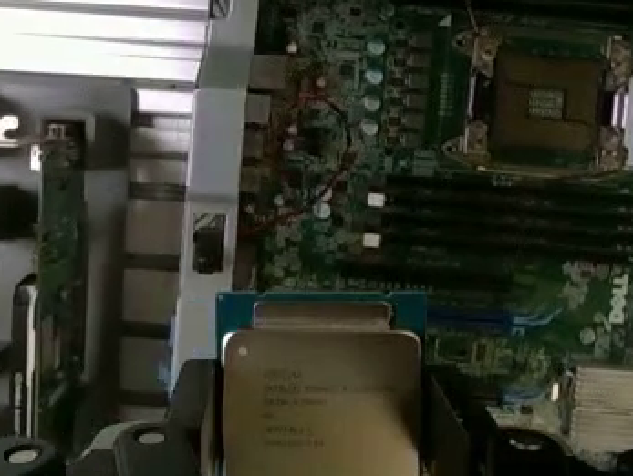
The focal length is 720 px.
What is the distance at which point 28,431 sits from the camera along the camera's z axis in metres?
0.33

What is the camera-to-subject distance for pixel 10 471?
0.09 meters

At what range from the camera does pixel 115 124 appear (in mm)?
388

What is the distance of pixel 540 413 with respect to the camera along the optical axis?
40.5 centimetres

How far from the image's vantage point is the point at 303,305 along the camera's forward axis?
0.478 ft

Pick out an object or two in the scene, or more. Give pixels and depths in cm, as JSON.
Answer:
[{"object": "socket", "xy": [544, 104], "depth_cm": 38.1}, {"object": "cpu", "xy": [323, 411], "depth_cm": 13.8}]

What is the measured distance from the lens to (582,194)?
39.0 centimetres

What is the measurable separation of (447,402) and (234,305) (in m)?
0.05

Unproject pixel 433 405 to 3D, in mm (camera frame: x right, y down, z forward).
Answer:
(21, 31, 137)

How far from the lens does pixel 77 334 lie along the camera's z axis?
0.38 metres

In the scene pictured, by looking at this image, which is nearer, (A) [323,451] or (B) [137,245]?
(A) [323,451]

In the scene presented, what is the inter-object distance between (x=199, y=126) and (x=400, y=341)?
115 millimetres

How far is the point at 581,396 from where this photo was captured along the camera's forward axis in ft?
1.30

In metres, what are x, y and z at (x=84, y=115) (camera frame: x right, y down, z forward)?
(-0.116, -0.061, 0.348)

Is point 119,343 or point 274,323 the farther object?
point 119,343

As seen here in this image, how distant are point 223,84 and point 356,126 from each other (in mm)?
163

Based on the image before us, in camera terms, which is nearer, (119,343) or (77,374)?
(77,374)

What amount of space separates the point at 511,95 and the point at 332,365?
0.916 feet
